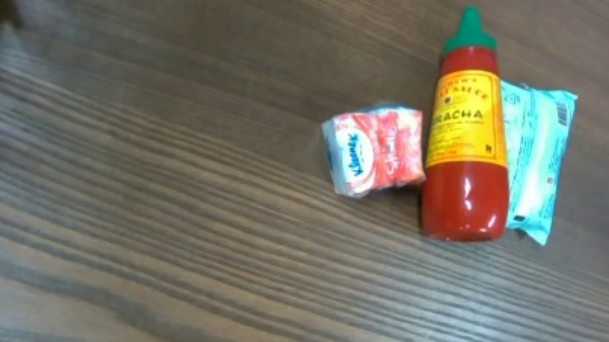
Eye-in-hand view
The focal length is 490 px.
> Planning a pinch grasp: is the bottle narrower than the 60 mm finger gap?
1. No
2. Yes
2. Yes
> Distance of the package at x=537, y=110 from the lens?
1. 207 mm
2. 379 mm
2. 379 mm
